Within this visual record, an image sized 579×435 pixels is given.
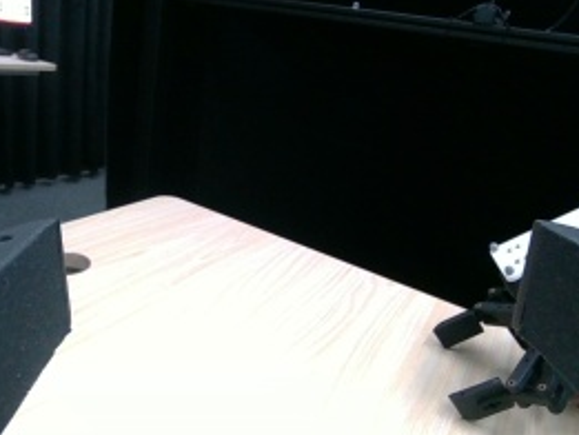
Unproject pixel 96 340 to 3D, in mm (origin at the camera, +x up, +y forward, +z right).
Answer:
(-101, 386, -159)

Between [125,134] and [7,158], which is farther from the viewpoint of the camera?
[7,158]

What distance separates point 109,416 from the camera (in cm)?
31.8

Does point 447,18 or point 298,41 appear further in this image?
point 298,41

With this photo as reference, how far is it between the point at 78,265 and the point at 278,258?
0.228 m

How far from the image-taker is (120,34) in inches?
61.64

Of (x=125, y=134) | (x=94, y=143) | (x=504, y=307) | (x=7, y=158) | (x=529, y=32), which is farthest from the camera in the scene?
(x=94, y=143)

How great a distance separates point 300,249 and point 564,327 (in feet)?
1.759

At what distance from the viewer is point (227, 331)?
432 mm

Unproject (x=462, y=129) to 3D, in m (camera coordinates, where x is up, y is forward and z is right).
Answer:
(0.223, 1.251, 0.433)

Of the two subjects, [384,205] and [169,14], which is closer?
[384,205]

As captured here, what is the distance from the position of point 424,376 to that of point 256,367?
0.148m

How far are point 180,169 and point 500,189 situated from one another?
110.4 cm

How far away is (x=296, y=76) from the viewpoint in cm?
149.0

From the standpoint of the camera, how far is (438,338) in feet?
1.555

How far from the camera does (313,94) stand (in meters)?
1.468

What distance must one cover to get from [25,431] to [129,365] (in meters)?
0.088

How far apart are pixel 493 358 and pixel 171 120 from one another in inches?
57.24

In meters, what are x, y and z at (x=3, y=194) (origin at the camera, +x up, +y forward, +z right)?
(0.118, 2.323, -1.457)

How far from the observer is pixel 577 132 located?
112.2 centimetres

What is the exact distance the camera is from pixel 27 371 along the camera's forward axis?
77 mm

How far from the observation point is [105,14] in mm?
2486

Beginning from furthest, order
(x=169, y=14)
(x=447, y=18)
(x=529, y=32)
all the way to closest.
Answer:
(x=169, y=14), (x=447, y=18), (x=529, y=32)
